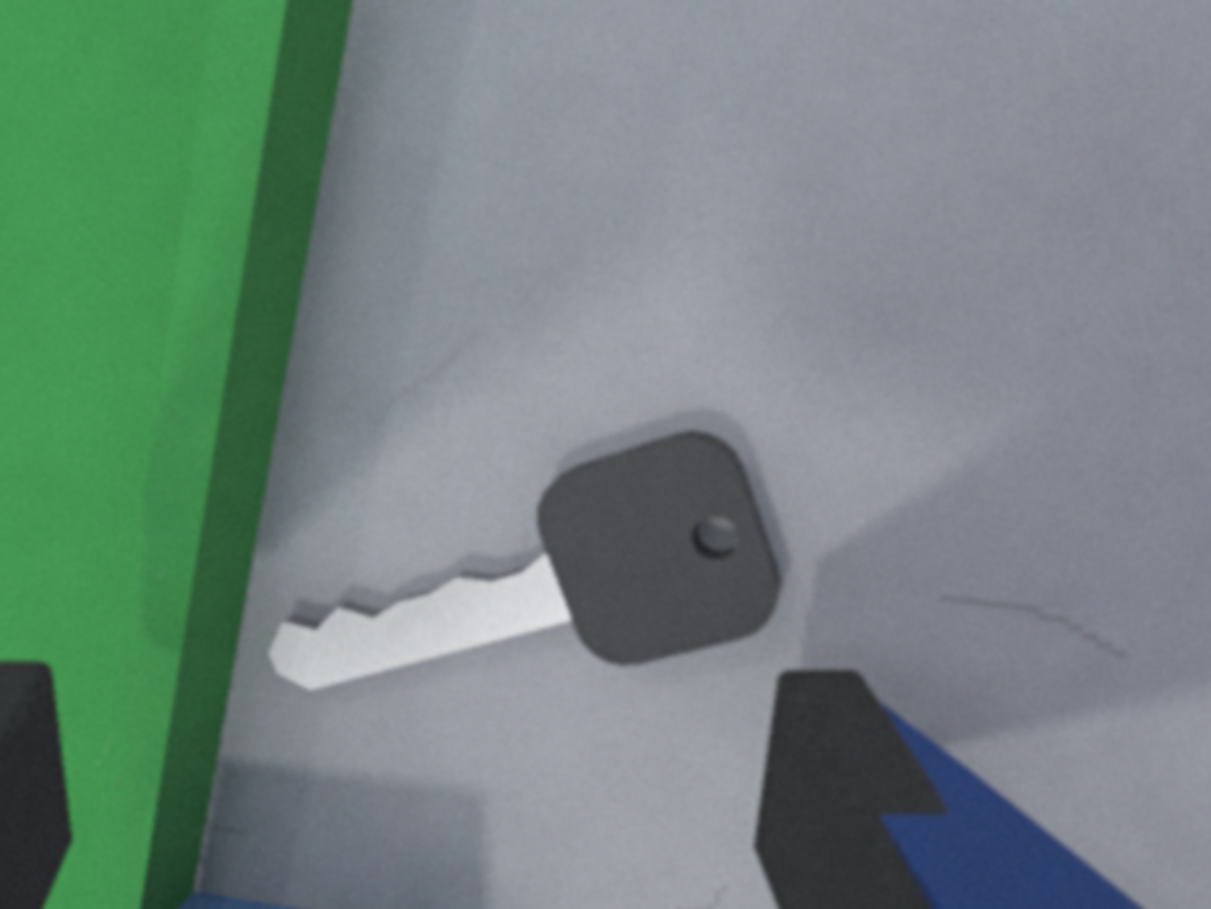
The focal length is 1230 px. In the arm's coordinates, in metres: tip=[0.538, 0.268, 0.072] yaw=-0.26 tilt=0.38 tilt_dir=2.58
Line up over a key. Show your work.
Key: at (584, 574)
Going straight down, the gripper lands at: (490, 669)
Error right in the image ≈ 0.010 m
Error up in the image ≈ 0.013 m
Image right, in the arm's axes = (cos(yaw), sin(yaw)) = (cos(-0.26), sin(-0.26)) = (0.966, -0.257)
Image up, in the arm's axes = (-sin(yaw), cos(yaw)) = (0.257, 0.966)
Move = error right · image right + error up · image up = 0.010 · (0.966, -0.257) + 0.013 · (0.257, 0.966) = (0.013, 0.010) m
New position = tip + move = (0.538, 0.268) + (0.013, 0.010) = (0.551, 0.278) m
Length of the move = √(0.013² + 0.010²) = 0.016 m
Lined up to begin with (within 0.02 m)? 0.016 < 0.02, so yes
